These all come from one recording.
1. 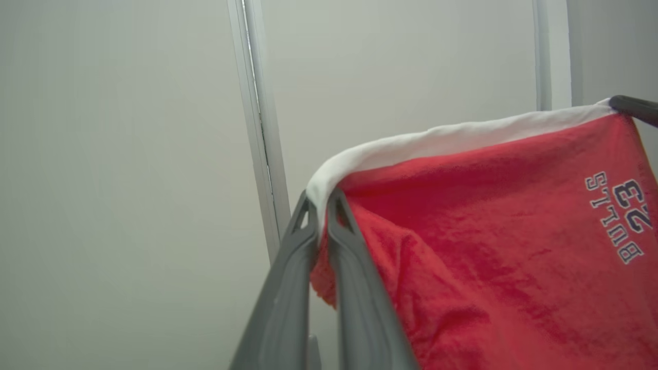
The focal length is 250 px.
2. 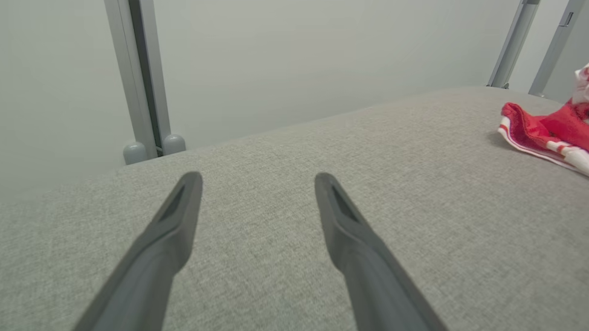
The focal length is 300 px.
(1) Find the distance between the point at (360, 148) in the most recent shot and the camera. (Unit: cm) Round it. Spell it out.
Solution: twenty-seven centimetres
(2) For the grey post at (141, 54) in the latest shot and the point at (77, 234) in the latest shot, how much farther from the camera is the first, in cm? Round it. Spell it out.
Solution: twenty-nine centimetres
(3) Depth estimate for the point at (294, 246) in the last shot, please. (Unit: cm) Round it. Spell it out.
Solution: sixteen centimetres
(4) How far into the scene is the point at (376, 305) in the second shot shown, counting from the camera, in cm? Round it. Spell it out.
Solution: six centimetres
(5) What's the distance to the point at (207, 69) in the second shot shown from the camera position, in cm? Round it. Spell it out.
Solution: fifty-one centimetres
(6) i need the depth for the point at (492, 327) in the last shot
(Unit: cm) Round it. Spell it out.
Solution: thirteen centimetres
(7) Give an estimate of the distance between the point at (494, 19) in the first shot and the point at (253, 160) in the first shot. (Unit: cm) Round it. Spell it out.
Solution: ninety centimetres
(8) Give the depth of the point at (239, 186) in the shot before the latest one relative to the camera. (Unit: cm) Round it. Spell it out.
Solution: fifty-six centimetres
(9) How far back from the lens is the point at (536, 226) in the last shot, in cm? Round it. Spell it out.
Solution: nineteen centimetres
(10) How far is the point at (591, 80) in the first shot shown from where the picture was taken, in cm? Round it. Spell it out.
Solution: seventy-five centimetres
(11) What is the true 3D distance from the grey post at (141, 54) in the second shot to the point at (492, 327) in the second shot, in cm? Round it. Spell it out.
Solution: fifty-three centimetres
